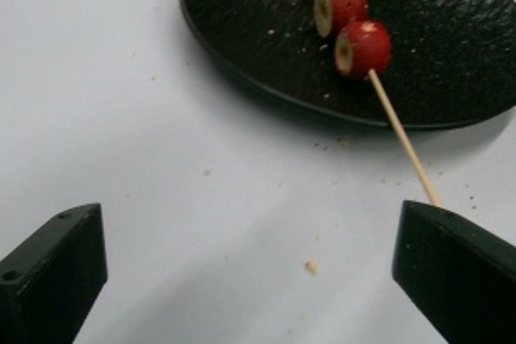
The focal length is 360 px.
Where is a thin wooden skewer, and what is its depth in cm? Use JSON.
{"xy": [388, 106], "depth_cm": 16.5}
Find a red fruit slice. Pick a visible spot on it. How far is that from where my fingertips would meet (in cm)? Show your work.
Where the fingertips would meet: at (243, 224), depth: about 11.4 cm
Red fruit slice: at (363, 44), depth: about 17.6 cm
Forward = object depth - fingertip depth = 17.6 - 11.4 = 6.2 cm
Right of the fingertips: about 6.4 cm
Down from the fingertips: about -8.4 cm
Total distance = sqrt(forward^2 + right^2 + down^2) = sqrt(6.2^2 + 6.4^2 + (-8.4)^2) = 12.2 cm
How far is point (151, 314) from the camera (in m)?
0.133
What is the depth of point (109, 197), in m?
0.158
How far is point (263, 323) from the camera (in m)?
0.134
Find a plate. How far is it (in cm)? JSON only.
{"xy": [461, 72], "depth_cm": 19.9}
